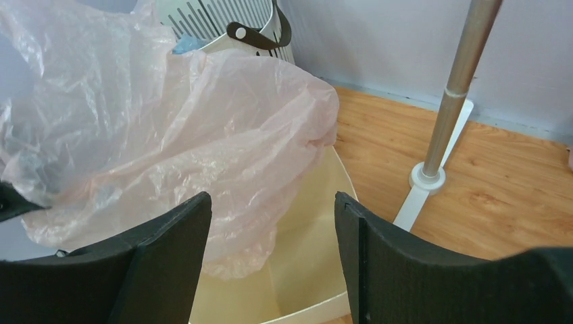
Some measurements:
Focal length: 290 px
Input: Compute the lateral displacement of the beige bin @ (293, 293) from the center of the fingertips. Round it. Tell me briefly.
Output: Estimate: 2 centimeters right.
Input: Measured only along the gripper's pointing direction, how far away from the fingertips is the beige bin @ (293, 293)? Round it. Tell me briefly.
Output: Roughly 7 centimeters.
